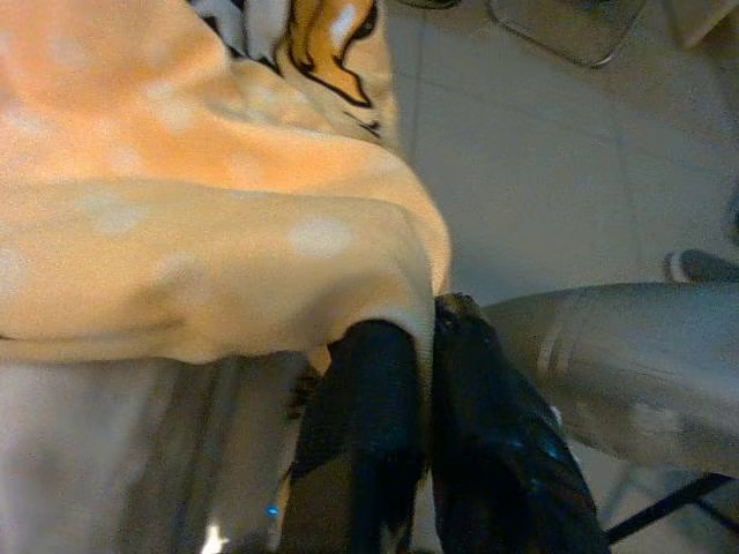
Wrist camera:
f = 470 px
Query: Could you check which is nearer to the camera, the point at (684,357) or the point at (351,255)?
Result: The point at (351,255)
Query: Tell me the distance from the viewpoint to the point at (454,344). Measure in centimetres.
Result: 7.4 cm
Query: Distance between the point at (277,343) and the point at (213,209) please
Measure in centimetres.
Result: 2.9 cm
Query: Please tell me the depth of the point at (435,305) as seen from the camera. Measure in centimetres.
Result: 8.3 cm
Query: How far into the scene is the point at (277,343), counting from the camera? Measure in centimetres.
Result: 7.9 cm
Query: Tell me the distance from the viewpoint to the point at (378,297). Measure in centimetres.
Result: 7.6 cm
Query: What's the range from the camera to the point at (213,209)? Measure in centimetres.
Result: 8.8 cm
